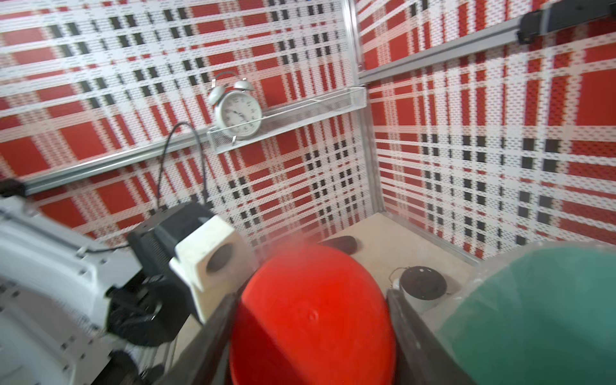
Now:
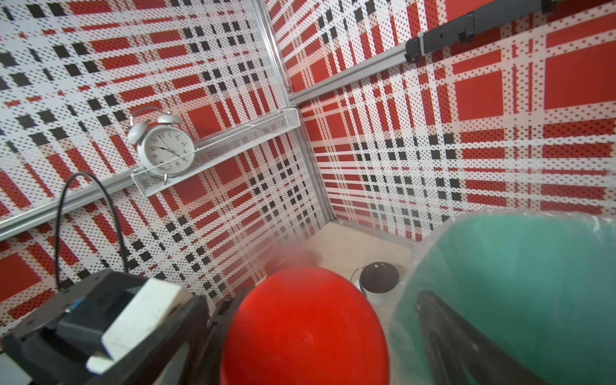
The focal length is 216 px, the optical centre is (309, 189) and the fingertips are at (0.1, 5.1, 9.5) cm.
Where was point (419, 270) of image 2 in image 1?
[482, 290]
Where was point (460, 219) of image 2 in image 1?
[549, 247]
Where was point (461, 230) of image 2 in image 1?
[549, 260]
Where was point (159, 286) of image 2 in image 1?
[220, 223]
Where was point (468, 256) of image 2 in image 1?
[551, 292]
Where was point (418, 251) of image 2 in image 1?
[483, 270]
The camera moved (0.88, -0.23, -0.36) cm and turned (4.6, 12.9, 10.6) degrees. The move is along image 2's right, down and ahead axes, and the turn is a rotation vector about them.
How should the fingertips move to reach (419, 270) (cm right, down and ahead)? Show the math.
In image 1: (482, 290)
Lens distortion: small, but non-square pixels can throw off triangulation
Depth ≈ 21.2 cm
Right of the camera ≈ 10.8 cm
Down from the camera ≈ 7.4 cm
From the fingertips = (right, down, depth) − fingertips = (10.8, 7.4, 21.2) − (0.1, 5.1, 9.5) = (10.7, 2.3, 11.7) cm
If I closed now, would that point be between the fingertips? no
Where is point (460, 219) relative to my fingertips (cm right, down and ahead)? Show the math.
In image 1: (549, 247)
Lens distortion: small
Without the rotation = (549, 247) rotated by (-4.6, -12.9, -10.6) degrees = (470, 219)
Disparity in x = 470 − 460 = 10 px
Pixels from centre = 470 − 309 = 161 px
Depth = (focal length × move right − pixels from centre × move ahead) ÷ disparity = (216 × 0.88 − 161 × (-0.36)) ÷ 10 = (190.08 − (-57.96)) ÷ 10 = 248.04 ÷ 10 = 24.8 cm
Right of the camera = (x − centre x) × depth ÷ focal length = (460 − 309) × 24.8 ÷ 216 = 17.3 cm
Down from the camera = (y − centre y) × depth ÷ focal length = (219 − 189) × 24.8 ÷ 216 = 3.4 cm
From the fingertips = (right, down, depth) − fingertips = (17.3, 3.4, 24.8) − (0.1, 5.1, 9.5) = (17.2, -1.7, 15.3) cm
If I closed now, would that point be between the fingertips? no
